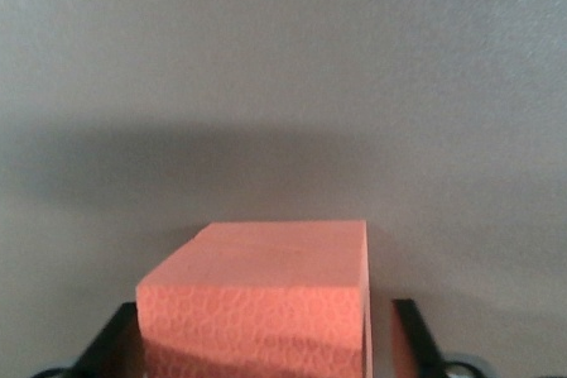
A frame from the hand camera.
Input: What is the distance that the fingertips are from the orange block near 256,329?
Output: Roughly 47 mm.
